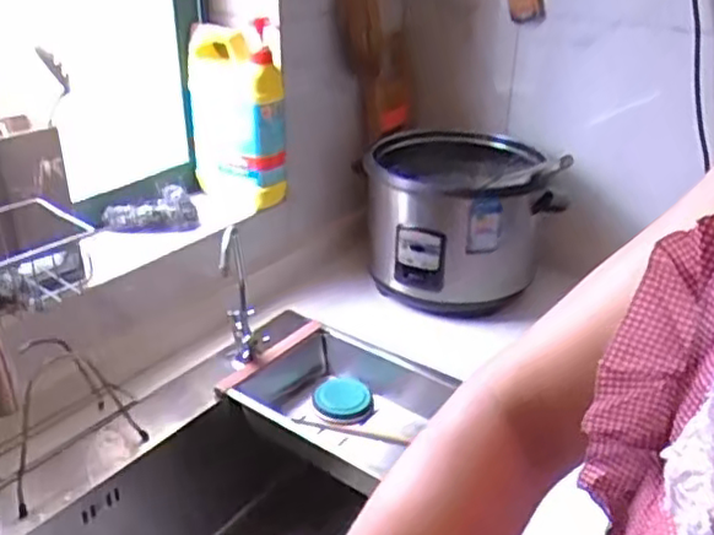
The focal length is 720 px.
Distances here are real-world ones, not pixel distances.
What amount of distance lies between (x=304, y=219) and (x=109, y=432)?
457mm

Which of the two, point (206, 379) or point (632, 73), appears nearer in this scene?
point (206, 379)

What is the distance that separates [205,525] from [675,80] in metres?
0.95

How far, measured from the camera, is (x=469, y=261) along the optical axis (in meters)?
0.99

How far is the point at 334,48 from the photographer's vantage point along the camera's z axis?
107.1 cm

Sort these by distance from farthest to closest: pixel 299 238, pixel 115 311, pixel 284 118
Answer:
pixel 299 238
pixel 284 118
pixel 115 311

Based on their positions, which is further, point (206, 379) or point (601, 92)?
point (601, 92)

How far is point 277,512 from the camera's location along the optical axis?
96.6cm

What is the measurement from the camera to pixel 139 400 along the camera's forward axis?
34.20 inches

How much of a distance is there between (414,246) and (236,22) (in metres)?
0.39

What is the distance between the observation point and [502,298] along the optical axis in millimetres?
1062

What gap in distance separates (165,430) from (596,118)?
2.544 feet

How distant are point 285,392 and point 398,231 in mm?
278

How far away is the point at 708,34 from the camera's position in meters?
0.91

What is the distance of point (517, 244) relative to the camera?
1014mm

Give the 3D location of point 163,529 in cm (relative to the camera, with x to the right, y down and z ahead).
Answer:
(-25.7, 34.8, 96.0)

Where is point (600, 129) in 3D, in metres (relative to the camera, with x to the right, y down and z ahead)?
(0.380, -0.215, 1.126)

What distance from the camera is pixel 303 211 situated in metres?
1.13

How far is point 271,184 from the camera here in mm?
1040

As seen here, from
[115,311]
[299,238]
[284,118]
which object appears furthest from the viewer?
[299,238]

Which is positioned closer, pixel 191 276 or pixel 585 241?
pixel 191 276

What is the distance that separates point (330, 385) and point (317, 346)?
0.06 meters

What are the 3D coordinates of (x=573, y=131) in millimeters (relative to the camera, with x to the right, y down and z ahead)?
(332, -208, 1106)
